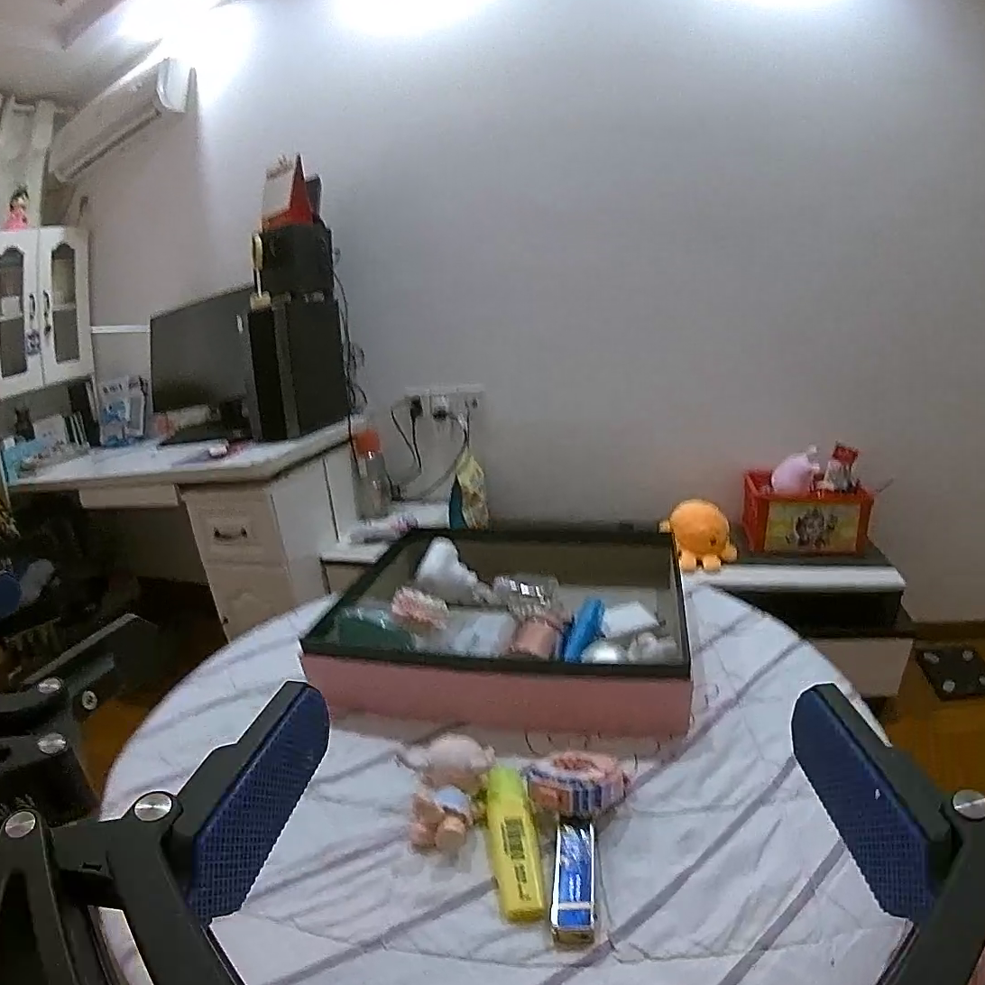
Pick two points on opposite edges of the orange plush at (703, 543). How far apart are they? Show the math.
Actual span ≈ 17.7 cm
Edge pixels: (686, 501), (715, 571)
Span in pixels = √((715 - 686)² + (571 - 501)²) = 76 px
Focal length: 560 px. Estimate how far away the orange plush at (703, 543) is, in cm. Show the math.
Depth = focal length · actual span / span in pixels = 560 · 17.7 / 76 = 130.4 cm
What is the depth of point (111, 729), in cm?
123.0
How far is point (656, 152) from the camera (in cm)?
121.1
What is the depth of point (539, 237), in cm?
134.4
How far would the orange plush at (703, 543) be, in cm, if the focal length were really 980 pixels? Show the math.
Depth = focal length · actual span / span in pixels = 980 · 17.7 / 76 = 228.2 cm
